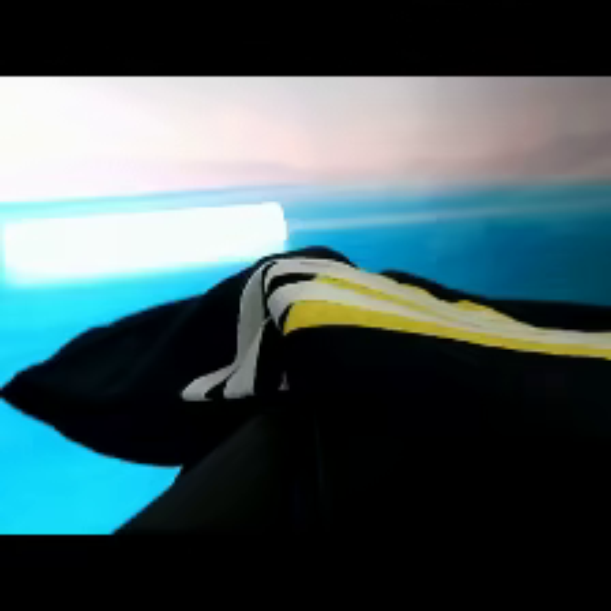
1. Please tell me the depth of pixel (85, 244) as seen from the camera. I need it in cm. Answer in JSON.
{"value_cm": 36.9}
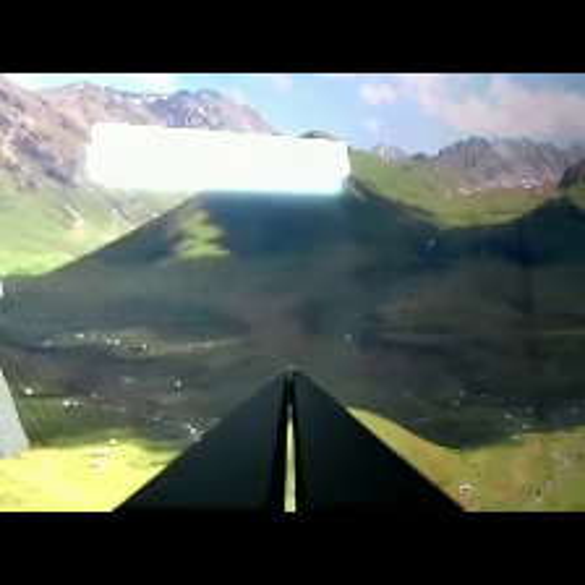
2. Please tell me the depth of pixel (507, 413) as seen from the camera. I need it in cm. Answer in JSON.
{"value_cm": 48.2}
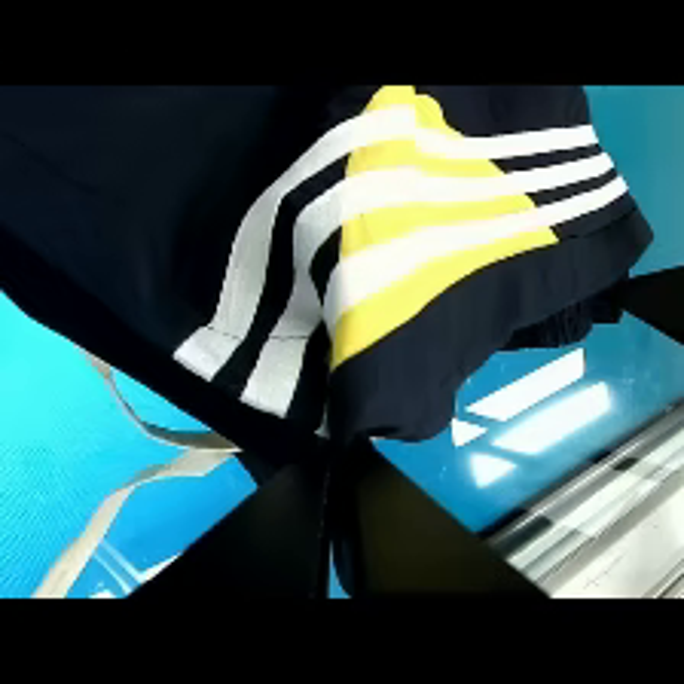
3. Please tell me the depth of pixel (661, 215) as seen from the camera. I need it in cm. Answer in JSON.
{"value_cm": 51.9}
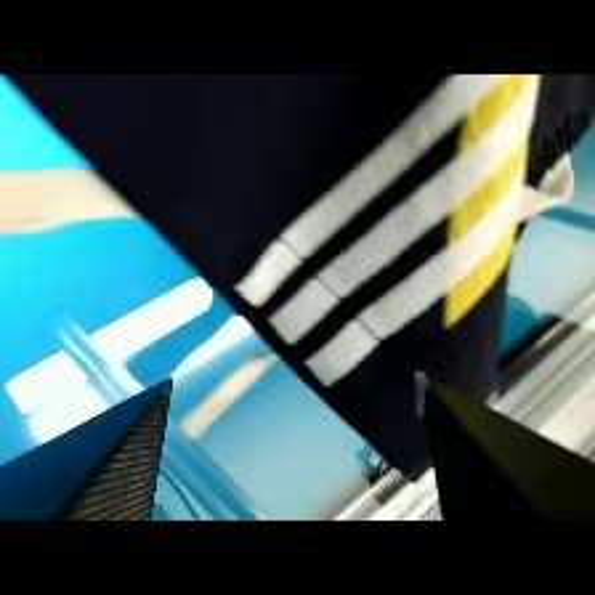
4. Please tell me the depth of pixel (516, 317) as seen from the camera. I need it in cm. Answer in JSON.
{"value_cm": 34.1}
